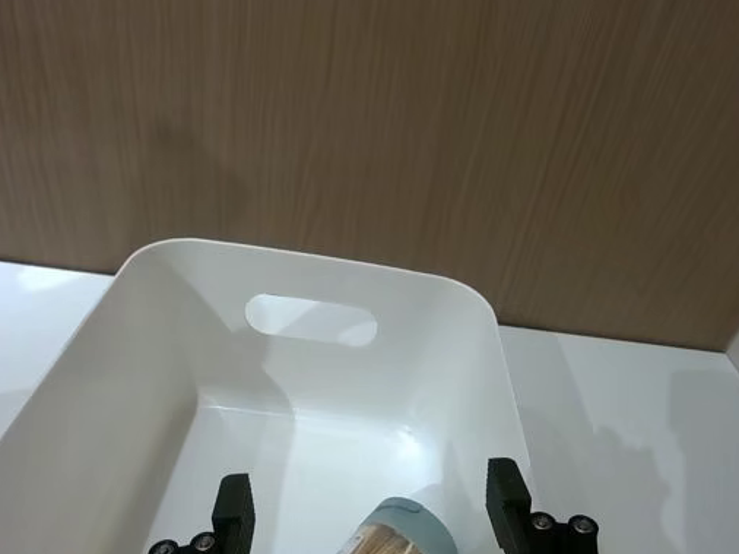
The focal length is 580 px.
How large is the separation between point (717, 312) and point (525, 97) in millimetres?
271

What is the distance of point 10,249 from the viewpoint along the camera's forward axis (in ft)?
1.523

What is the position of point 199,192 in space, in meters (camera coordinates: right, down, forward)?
(-0.129, -0.064, 0.436)

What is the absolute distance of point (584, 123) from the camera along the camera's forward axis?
15.99 inches

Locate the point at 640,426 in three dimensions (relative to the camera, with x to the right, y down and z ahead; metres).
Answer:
(0.204, 0.113, 0.431)

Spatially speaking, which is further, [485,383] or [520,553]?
[485,383]

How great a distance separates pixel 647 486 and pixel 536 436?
7.8 cm

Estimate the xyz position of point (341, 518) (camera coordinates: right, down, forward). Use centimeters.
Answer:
(-1.6, 13.7, 32.1)

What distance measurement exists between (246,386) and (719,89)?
372 millimetres

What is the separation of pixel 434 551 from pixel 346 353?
130mm

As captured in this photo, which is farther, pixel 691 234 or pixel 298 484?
pixel 691 234

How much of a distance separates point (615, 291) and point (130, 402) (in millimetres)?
388

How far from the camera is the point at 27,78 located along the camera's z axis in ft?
1.270

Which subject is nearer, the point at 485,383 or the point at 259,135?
the point at 485,383

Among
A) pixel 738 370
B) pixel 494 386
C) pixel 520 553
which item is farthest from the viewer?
pixel 738 370

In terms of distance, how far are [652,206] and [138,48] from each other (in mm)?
384

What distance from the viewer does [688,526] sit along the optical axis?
362mm

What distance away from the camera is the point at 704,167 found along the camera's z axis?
424 millimetres

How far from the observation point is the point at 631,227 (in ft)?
1.486

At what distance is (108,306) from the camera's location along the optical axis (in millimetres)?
277

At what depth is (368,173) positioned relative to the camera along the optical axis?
16.83 inches

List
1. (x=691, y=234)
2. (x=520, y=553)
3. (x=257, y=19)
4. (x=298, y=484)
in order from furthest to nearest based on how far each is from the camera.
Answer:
(x=691, y=234) > (x=257, y=19) > (x=298, y=484) > (x=520, y=553)

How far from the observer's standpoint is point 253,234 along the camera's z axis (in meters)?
0.457
